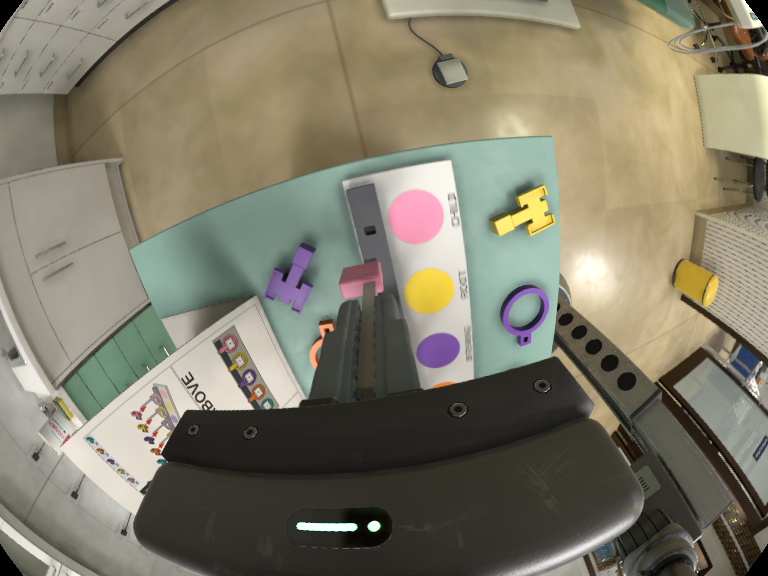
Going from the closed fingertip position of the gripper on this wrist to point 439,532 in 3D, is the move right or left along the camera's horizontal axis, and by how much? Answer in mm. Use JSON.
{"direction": "right", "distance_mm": 16}

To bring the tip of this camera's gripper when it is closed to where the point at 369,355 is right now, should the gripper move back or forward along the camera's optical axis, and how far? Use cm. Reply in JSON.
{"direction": "back", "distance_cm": 4.0}

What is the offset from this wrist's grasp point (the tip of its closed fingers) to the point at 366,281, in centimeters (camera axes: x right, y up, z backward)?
(-0.4, 1.8, -3.1)

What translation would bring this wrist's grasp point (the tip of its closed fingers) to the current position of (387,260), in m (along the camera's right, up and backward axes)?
(0.011, 0.042, -0.130)

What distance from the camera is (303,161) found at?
1027mm

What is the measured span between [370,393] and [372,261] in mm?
138

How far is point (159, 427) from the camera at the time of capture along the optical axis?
197 mm

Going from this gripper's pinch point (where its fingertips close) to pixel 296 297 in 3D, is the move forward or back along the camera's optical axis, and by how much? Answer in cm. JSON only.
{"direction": "forward", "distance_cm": 15.8}

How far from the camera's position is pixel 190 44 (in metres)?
0.72

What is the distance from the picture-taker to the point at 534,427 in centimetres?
4.5

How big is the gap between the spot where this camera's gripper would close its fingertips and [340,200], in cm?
17.6

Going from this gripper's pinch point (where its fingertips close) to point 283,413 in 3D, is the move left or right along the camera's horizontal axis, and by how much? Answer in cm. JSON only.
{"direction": "left", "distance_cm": 1.8}

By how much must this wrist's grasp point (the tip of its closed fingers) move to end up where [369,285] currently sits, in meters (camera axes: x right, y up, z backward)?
(-0.002, 0.015, -0.026)

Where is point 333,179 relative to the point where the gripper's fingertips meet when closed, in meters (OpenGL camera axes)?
(-0.046, 0.128, -0.124)

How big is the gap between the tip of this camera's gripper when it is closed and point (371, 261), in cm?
7.5

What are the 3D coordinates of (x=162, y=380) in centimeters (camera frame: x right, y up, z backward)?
(-22.5, -9.4, -20.9)

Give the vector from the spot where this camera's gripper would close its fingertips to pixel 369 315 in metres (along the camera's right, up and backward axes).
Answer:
(0.000, -0.001, 0.009)

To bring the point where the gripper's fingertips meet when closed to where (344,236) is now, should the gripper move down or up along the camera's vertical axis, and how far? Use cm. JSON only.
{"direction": "up", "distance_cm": 7.1}
